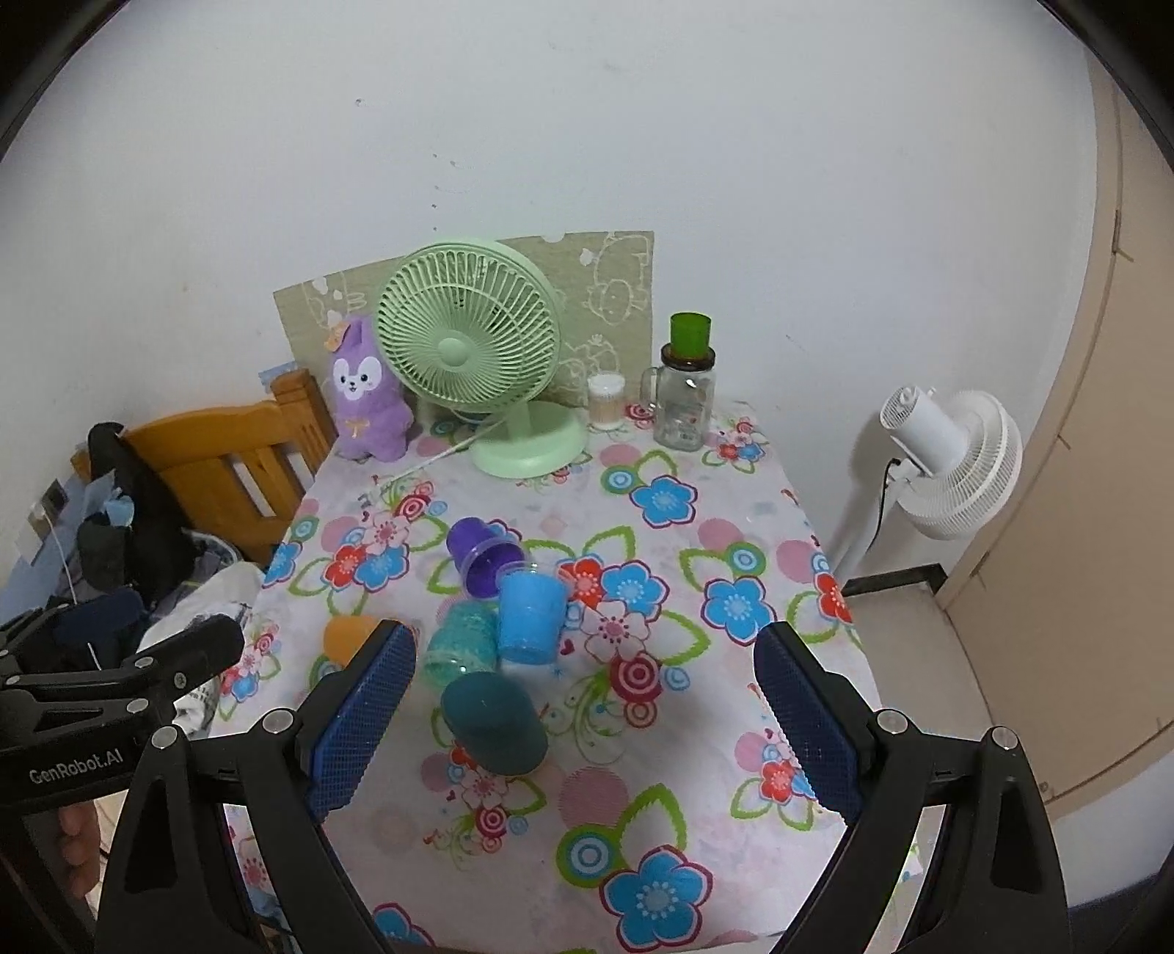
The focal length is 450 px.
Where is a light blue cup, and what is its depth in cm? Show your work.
Pixel: (532, 591)
Opposite edges: (499, 613), (565, 613)
Apparent span = 565 - 499 = 66 px
Real span: about 6.1 cm
Distance = focal length * real span / apparent span = 450 * 6.1 / 66 = 41.6 cm
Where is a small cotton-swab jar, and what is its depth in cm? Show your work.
Pixel: (605, 389)
Opposite edges: (605, 373), (605, 429)
Apparent span = 429 - 373 = 56 px
Real span: about 8.6 cm
Distance = focal length * real span / apparent span = 450 * 8.6 / 56 = 69.1 cm
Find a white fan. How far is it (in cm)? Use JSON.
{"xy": [955, 478], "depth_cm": 57.0}
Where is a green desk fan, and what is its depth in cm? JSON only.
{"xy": [467, 319], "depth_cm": 41.1}
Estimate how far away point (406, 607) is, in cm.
46.7
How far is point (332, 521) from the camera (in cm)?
57.3
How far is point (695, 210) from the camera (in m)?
0.525
